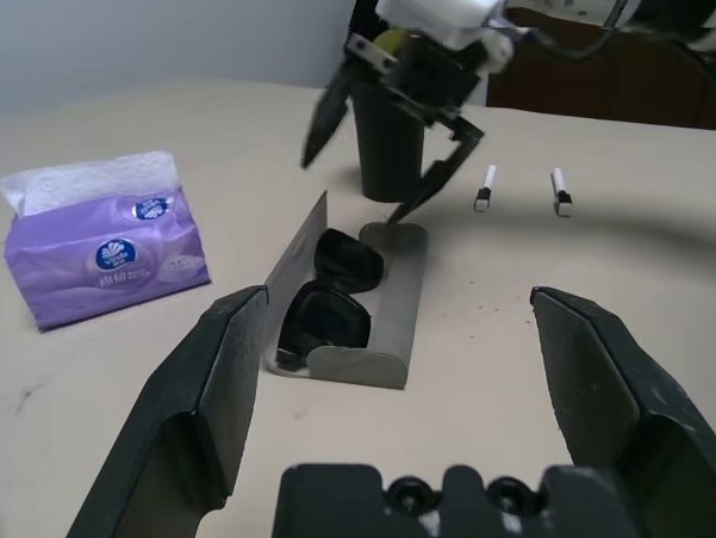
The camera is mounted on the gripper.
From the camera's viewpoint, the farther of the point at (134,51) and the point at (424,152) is the point at (134,51).
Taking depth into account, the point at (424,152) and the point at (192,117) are 436 mm apart.
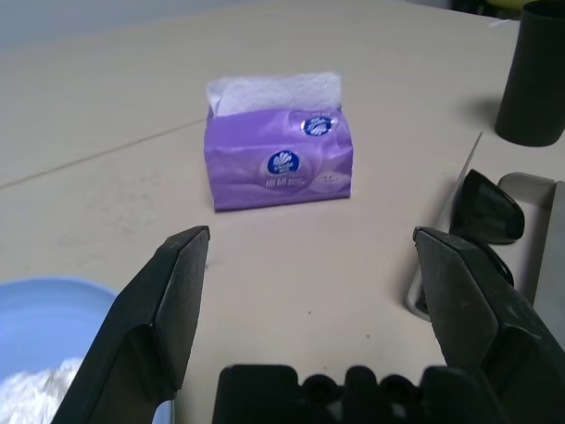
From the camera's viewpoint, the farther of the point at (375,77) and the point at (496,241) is the point at (375,77).
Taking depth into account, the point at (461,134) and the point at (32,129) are 519 mm apart.
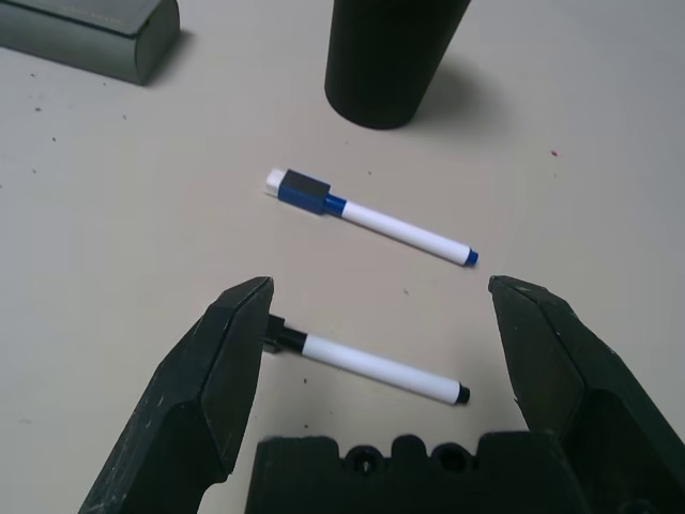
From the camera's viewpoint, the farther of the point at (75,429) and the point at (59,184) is the point at (59,184).
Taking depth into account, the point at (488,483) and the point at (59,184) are 203 mm apart.
